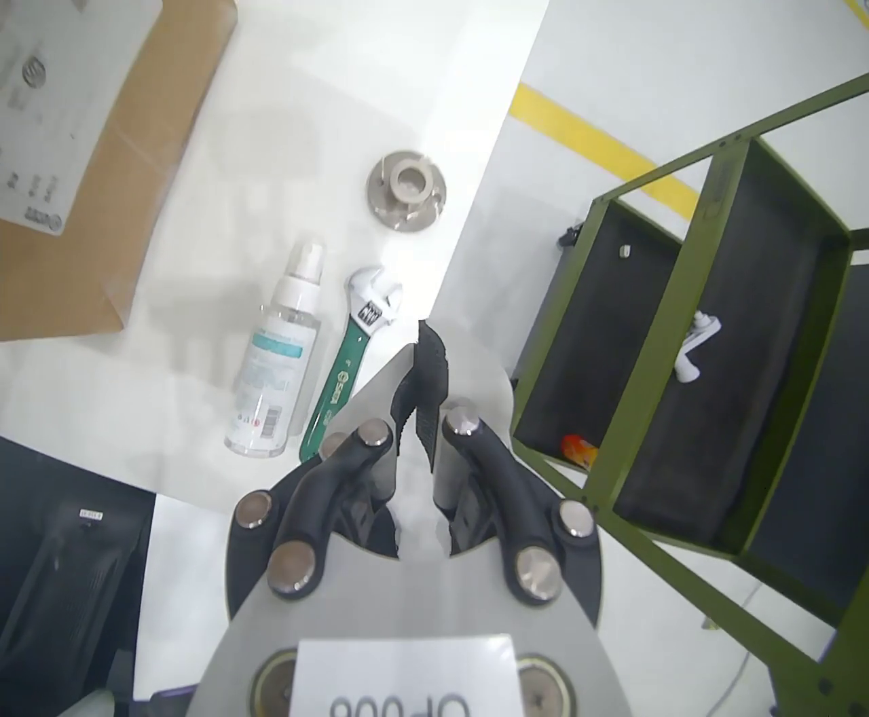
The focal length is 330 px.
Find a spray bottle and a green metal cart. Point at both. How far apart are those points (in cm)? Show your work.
Spray bottle: at (274, 367), depth ≈ 19.9 cm
Green metal cart: at (659, 349), depth ≈ 48.2 cm
Difference across the image ≈ 45.7 cm
Depth difference = 48.2 - 19.9 = 28.3 cm
Total distance = √(difference across the image² + depth difference²) = √(45.7² + 28.3²) = 53.8 cm
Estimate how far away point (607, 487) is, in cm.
47.2
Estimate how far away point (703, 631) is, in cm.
116.9
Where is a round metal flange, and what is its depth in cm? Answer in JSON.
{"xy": [407, 191], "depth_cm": 21.8}
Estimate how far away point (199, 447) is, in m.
0.231
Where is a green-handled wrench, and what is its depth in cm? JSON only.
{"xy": [353, 353], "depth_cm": 23.4}
